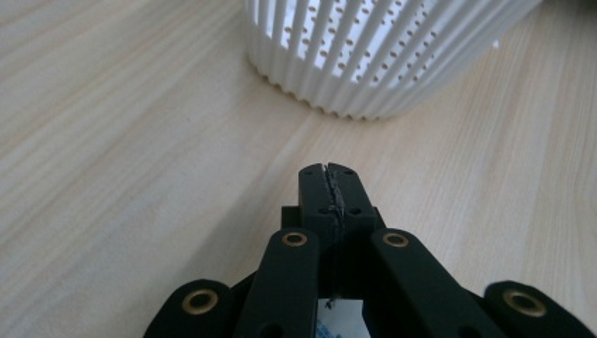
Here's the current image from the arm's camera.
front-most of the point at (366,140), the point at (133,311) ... The point at (133,311)
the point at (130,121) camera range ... 13.4 cm
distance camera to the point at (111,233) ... 11.6 cm
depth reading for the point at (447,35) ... 10.0 cm
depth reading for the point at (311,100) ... 14.5 cm
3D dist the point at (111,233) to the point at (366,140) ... 11.9 cm
